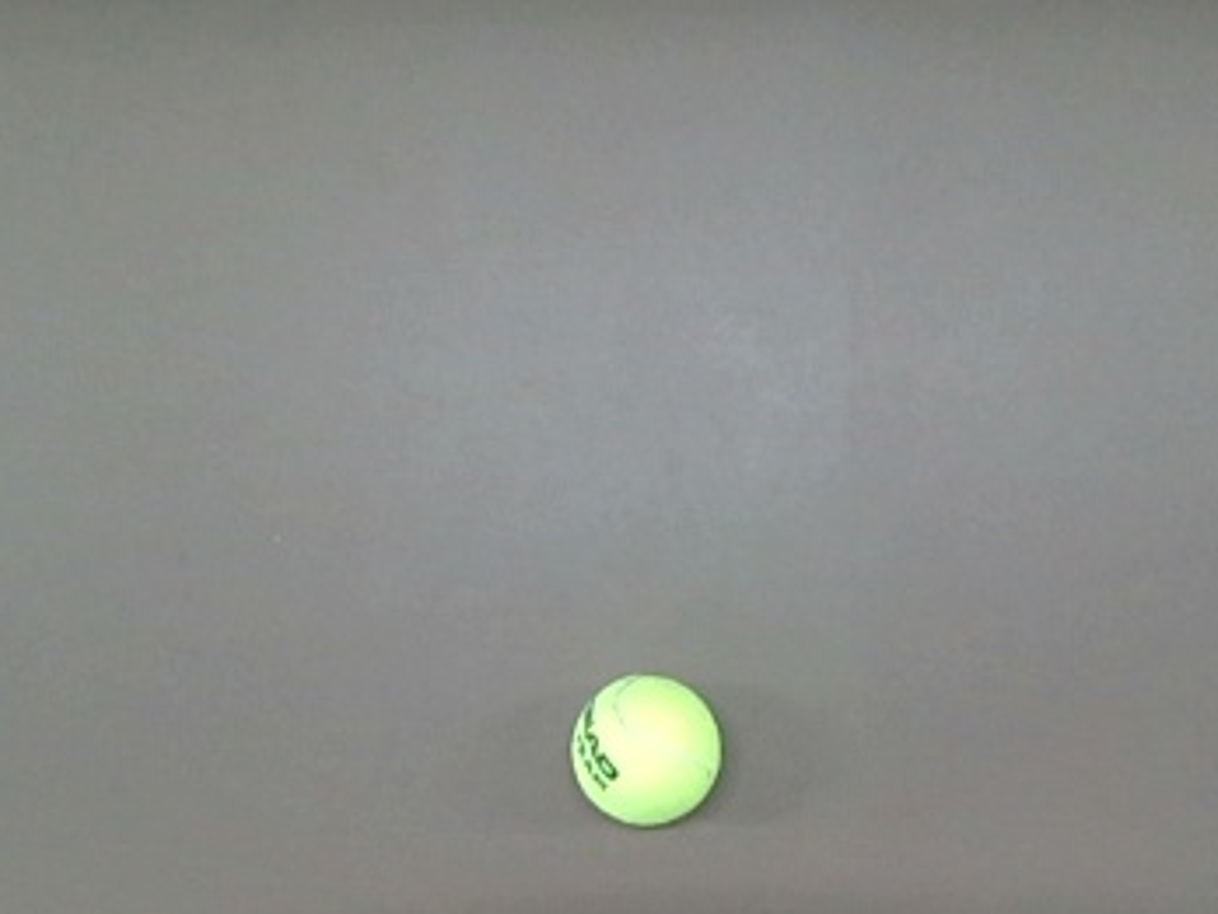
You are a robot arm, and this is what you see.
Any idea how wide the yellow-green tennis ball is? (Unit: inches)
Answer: 2.5 inches.
